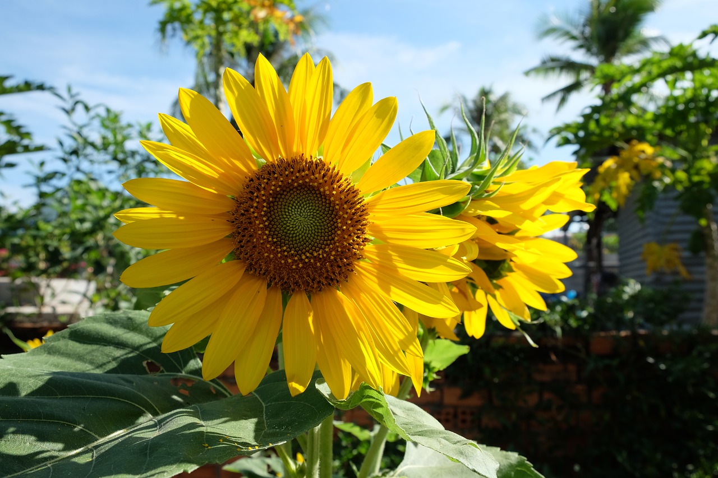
Give me the width of the green spiral center, please.
A: 7cm
B: 2cm
C: 4cm
A

With the gripper opened to 40cm, will the sunflower located at (293, 232) fit between the fingers?
A: No
B: Yes
B

I want to know how far the sunflower located at (293, 232) is from the yellow blossom cluster located at (514, 246).
A: 38cm
B: 22cm
C: 13cm
D: 7cm
C

At what distance from the camera does the green spiral center appear?
A: 13cm
B: 43cm
C: 23cm
D: 80cm
B

